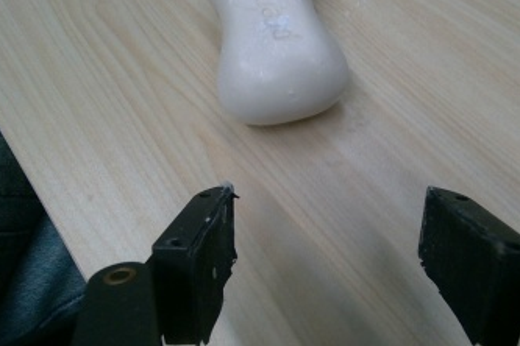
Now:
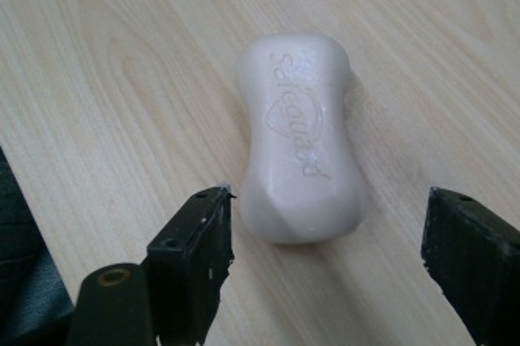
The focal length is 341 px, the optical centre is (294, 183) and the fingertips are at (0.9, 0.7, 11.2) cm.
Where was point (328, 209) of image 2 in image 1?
[303, 65]
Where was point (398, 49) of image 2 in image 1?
out of view
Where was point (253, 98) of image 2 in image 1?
out of view
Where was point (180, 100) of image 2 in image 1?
[153, 29]
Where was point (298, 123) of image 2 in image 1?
out of view
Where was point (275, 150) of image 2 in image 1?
[244, 23]
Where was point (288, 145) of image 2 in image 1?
[256, 16]
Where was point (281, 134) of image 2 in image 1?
[249, 9]
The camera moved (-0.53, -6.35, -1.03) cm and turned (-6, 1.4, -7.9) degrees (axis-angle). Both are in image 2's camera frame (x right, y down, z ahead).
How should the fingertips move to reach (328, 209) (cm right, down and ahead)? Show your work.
Match in image 1: (303, 65)
Lens distortion: small
Corrected for the turn = (303, 65) rotated by (6, -1.4, 7.9) degrees = (314, 26)
Parallax in y = 26 - 209 = -183 px
Pixels from centre = 26 - 183 = -157 px
Depth = (focal length * move down - pixels from centre * move ahead) / parallax = (341 * (-6.35) - (-157) * (-1.03)) / (-183) = (-2165.35 - 161.71) / (-183) = -2327.06 / (-183) = 12.7 cm
Right of the camera = (x - centre x) * depth / focal length = (328 - 294) * 12.7 / 341 = 1.3 cm
Down from the camera = (y - centre y) * depth / focal length = (209 - 183) * 12.7 / 341 = 1.0 cm
Offset = (right, down, depth) - fingertips = (1.3, 1.0, 12.7) - (0.9, 0.7, 11.2) = (0.4, 0.3, 1.5) cm
If I closed now, would that point be between the fingertips? maybe
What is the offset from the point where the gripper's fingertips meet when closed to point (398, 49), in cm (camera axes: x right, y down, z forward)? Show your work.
Match in image 1: out of view, so can't triangulate
Depth by eye: about 17.8 cm
Right of the camera = (x - centre x) * depth / focal length = (398 - 294) * 17.8 / 341 = 5.4 cm
Down from the camera = (y - centre y) * depth / focal length = (49 - 183) * 17.8 / 341 = -7.0 cm
Offset = (right, down, depth) - fingertips = (5.4, -7.0, 17.8) - (0.9, 0.7, 11.2) = (4.5, -7.7, 6.6) cm
If I closed now, would that point be between the fingertips? no
